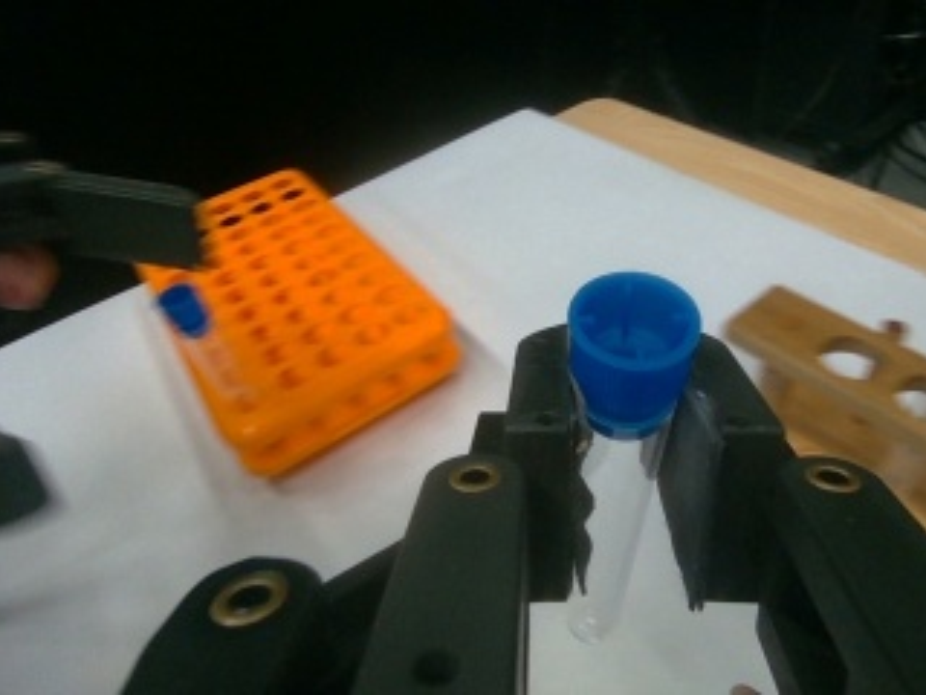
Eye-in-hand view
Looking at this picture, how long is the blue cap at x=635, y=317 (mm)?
It measures roughly 19 mm.
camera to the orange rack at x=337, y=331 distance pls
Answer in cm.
I'd say 33.0 cm.
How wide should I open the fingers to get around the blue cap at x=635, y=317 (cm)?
Close to 1.3 cm.
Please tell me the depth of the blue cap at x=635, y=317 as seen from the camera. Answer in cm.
That's 7.0 cm.
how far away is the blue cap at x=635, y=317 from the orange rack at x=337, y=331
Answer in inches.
About 11.3 in, straight-line.
